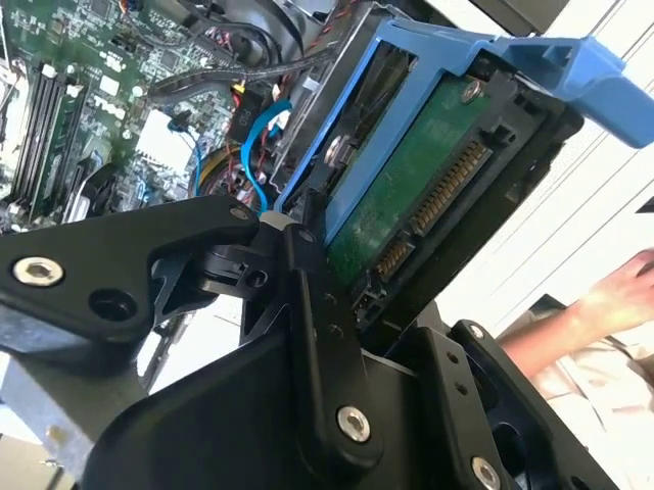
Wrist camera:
From where the picture was taken, the surface at (501, 408) is about 10.3 cm away.
The camera is separated from the surface at (349, 136) by 16.0 cm.
The surface at (52, 109) appears at a camera distance of 33.2 cm.
The surface at (504, 443) has a depth from the camera of 10.0 cm.
Seen from the camera, the surface at (177, 230) lies at a depth of 9.1 cm.
Along the viewing axis, the surface at (174, 85) lies beyond the surface at (550, 74) by 11.4 cm.
